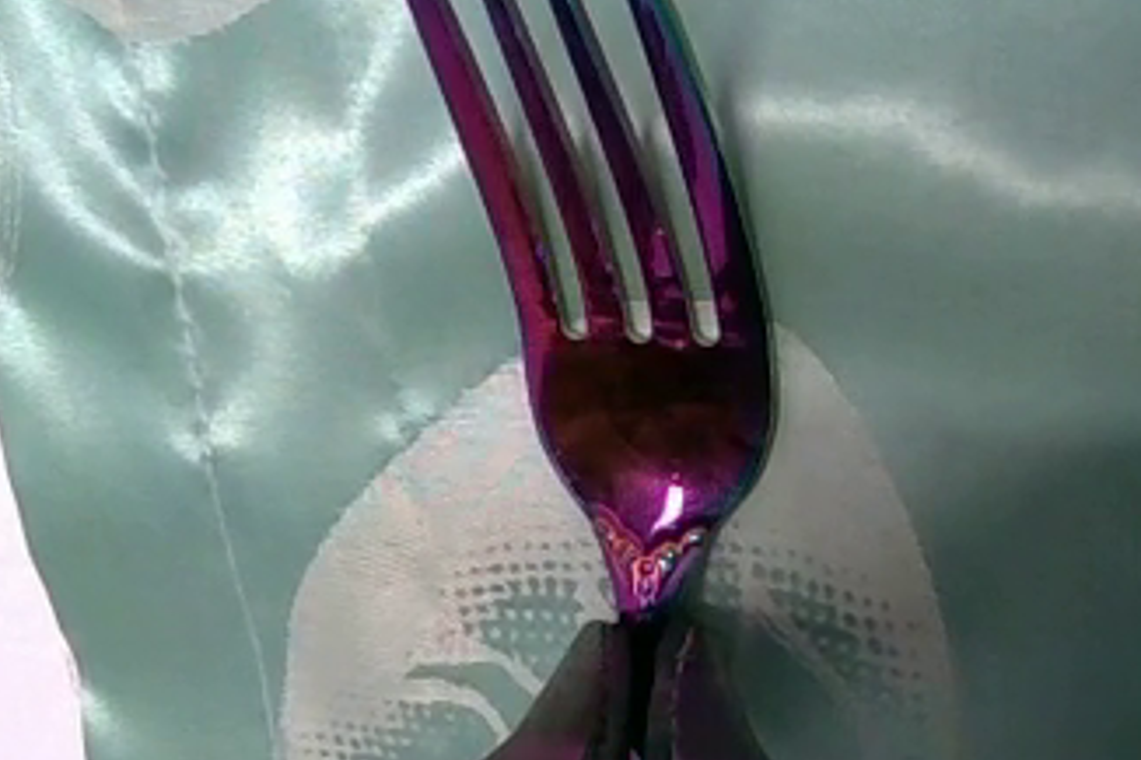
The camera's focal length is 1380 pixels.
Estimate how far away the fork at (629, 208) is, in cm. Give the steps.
Physical size ≈ 2.3 cm
Edges: (503, 249), (730, 177)
Size in pixels = √((730 - 503)² + (249 - 177)²) = 238 px
Depth = focal length · physical size / size in pixels = 1380 · 2.3 / 238 = 13.3 cm
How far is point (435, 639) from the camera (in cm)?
15.7
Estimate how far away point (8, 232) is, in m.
0.167
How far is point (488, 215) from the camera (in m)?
0.131
